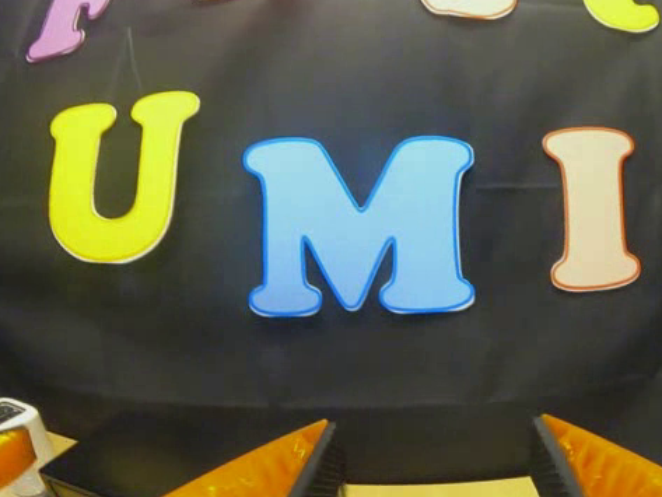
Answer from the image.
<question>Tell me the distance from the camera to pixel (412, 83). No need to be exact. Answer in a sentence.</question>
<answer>Its depth is about 641 millimetres.</answer>
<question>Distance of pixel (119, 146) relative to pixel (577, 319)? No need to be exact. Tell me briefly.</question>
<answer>roughly 841 millimetres</answer>
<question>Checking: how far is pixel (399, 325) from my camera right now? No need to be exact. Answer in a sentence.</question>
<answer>Its depth is about 654 millimetres.</answer>
